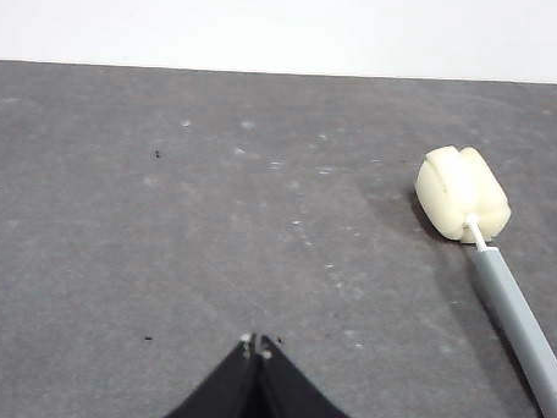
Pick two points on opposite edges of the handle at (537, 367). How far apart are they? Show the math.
Real span ≈ 1.7 cm
Edges: (525, 374), (556, 359)
Span in pixels = sqrt((556 - 525)^2 + (374 - 359)^2) = 34 px
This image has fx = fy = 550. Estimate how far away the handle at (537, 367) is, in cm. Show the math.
Depth = focal length * real span / span in pixels = 550 * 1.7 / 34 = 27.5 cm
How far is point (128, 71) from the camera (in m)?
0.711
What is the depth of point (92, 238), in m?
0.383
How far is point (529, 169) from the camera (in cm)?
54.8
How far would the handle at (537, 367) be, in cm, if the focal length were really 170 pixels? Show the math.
Depth = focal length * real span / span in pixels = 170 * 1.7 / 34 = 8.5 cm
